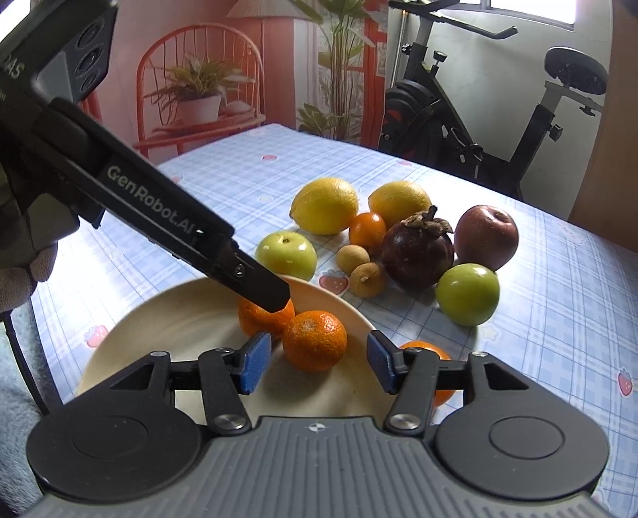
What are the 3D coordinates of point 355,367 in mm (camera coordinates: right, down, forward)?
(26, 64, 169)

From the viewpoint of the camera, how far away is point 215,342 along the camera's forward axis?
193 mm

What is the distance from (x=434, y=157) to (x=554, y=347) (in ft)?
3.555

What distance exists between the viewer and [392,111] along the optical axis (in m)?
1.176

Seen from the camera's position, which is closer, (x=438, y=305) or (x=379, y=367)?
(x=379, y=367)

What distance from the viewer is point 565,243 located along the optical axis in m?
0.294

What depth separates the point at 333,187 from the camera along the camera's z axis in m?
0.267

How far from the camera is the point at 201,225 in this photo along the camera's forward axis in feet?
0.290

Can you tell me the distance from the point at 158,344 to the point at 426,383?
18.1cm

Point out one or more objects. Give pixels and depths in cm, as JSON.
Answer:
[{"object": "cream bowl", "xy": [167, 318], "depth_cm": 19.4}]

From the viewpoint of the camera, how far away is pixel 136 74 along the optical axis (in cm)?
64.5

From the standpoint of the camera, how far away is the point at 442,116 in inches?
38.67

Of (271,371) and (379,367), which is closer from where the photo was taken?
(379,367)

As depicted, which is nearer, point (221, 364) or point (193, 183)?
point (221, 364)

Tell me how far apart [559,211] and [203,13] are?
1470 mm

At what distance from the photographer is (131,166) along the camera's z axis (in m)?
0.069

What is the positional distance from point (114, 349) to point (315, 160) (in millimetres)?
400

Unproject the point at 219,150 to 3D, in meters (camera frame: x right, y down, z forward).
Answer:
(-0.176, -0.209, 0.528)
